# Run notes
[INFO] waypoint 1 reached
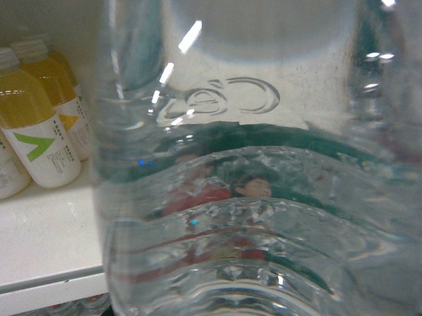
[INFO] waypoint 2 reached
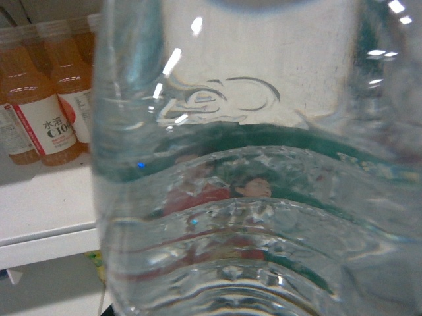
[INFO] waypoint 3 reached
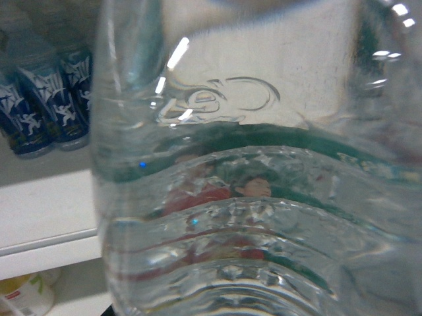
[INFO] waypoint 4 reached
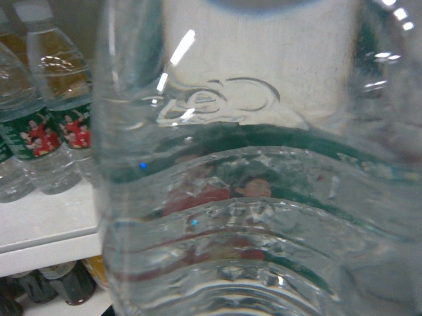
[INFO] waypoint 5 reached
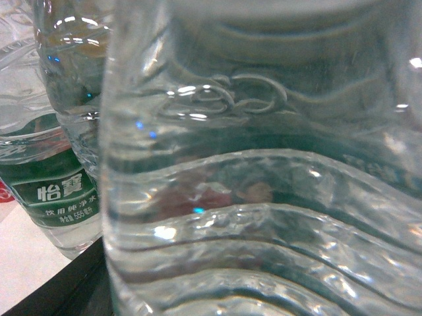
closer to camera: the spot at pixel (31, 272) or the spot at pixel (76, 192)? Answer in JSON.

{"estimate": "spot at pixel (76, 192)"}

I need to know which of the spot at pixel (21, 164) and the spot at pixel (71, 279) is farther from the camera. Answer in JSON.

{"estimate": "spot at pixel (21, 164)"}

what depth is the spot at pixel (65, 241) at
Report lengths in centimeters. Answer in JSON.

{"estimate_cm": 17.9}

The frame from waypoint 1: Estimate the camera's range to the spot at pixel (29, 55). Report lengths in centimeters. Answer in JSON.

{"estimate_cm": 33.3}

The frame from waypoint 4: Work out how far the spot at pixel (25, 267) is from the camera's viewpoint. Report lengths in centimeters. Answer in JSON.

{"estimate_cm": 30.4}

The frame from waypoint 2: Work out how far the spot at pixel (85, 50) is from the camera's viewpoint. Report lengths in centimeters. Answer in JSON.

{"estimate_cm": 38.9}

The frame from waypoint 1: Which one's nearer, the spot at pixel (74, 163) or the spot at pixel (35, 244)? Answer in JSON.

{"estimate": "spot at pixel (35, 244)"}

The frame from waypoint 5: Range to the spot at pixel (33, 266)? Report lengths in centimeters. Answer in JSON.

{"estimate_cm": 21.7}

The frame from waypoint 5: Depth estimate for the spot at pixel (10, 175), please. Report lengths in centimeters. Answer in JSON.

{"estimate_cm": 13.3}

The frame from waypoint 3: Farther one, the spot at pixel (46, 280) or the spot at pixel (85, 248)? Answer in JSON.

{"estimate": "spot at pixel (46, 280)"}

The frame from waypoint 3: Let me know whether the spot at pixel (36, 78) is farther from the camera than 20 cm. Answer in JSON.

{"estimate": true}

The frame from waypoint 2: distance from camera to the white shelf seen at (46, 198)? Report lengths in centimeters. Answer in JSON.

{"estimate_cm": 35.7}

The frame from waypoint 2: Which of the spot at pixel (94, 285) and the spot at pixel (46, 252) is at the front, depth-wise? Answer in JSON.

{"estimate": "spot at pixel (46, 252)"}

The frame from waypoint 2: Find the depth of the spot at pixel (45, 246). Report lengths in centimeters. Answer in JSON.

{"estimate_cm": 30.1}

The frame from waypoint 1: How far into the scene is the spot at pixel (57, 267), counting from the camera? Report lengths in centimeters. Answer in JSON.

{"estimate_cm": 27.1}

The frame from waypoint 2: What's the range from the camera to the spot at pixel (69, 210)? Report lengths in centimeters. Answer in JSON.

{"estimate_cm": 32.8}

